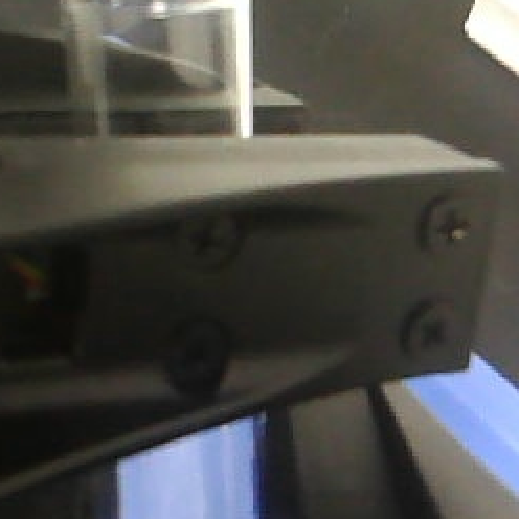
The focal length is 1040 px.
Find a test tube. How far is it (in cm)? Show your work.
Position in the image: (155, 32)
Edges: (68, 51), (250, 51)
Size in the image = 250 − 68 = 182 px
Actual size ≈ 1.9 cm
Distance = focal length × actual size ÷ size in the image = 1040 × 1.9 ÷ 182 = 10.9 cm
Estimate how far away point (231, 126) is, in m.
0.10
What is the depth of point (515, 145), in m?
0.38
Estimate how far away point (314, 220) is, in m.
0.08
